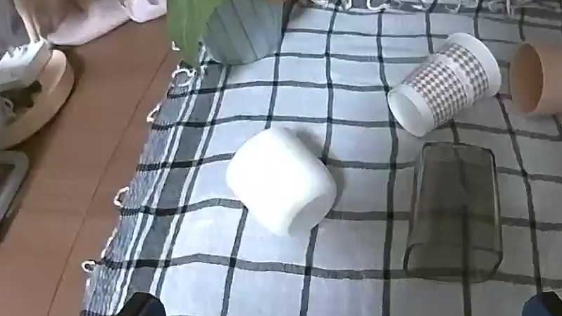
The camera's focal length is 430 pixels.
<question>For the tan cup at pixel [550, 77] to have a smaller x coordinate than the white cup at pixel [287, 188], which way must the x-axis increase across the image: left or right?
1. right 2. left</question>
<answer>2</answer>
<question>If the white cup at pixel [287, 188] slid into the tan cup at pixel [550, 77], which way would the tan cup at pixel [550, 77] get knocked from the camera's view, right or left?
1. left 2. right</question>
<answer>2</answer>
